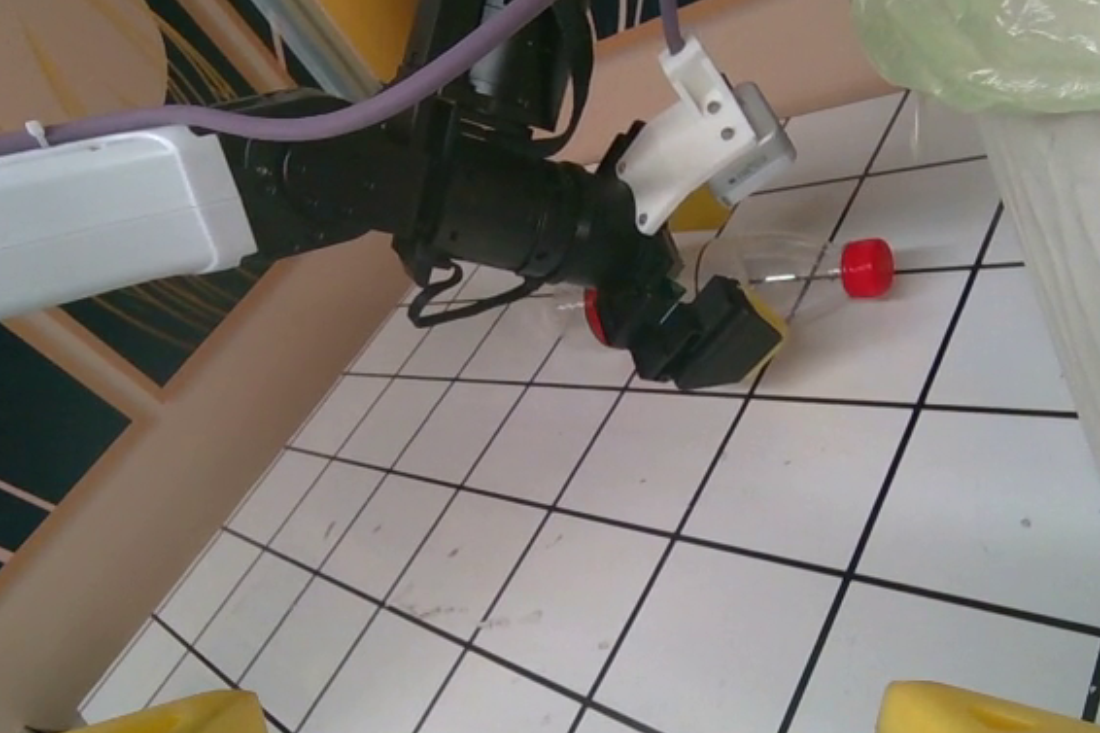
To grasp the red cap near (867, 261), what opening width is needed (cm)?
Roughly 2.7 cm.
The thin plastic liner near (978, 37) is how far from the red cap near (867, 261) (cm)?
About 28.5 cm, straight-line.
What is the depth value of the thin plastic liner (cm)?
Estimated at 14.0 cm.
